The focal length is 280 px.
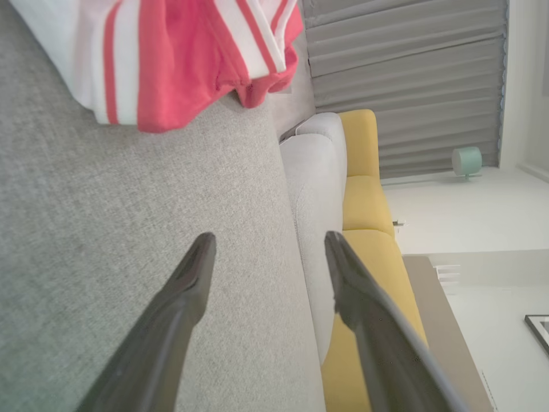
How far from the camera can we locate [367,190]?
239.6 cm

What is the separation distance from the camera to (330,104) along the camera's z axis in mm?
3522

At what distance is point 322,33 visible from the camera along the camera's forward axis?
326.3 centimetres

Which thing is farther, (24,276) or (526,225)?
(526,225)

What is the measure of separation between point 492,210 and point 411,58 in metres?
1.894

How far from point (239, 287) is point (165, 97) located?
0.483 feet

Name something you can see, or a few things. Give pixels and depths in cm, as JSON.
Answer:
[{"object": "garment", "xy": [171, 57], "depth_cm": 10.6}]

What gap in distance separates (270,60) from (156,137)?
6.8cm

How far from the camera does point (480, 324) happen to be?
1.589 metres

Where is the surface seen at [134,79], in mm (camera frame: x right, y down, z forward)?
(-49, -45, 99)

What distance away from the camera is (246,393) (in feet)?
0.661

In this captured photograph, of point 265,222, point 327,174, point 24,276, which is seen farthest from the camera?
point 327,174

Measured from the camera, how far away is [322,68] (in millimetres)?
3397

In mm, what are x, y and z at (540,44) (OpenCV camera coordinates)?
(2693, -1641, 2781)

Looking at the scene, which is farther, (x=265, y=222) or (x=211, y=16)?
(x=265, y=222)

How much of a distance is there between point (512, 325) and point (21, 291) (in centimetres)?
214.6

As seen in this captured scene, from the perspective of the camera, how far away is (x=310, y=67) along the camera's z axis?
341.7 cm

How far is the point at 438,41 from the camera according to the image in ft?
10.009
